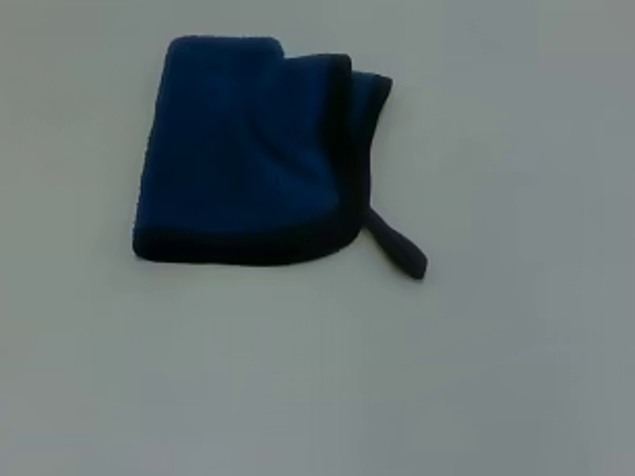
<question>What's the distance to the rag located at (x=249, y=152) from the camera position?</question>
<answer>22.8 inches</answer>
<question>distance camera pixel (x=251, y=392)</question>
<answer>20.5 inches</answer>
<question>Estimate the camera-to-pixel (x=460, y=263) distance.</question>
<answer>22.0 inches</answer>
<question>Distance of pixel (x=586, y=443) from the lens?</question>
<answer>20.0 inches</answer>
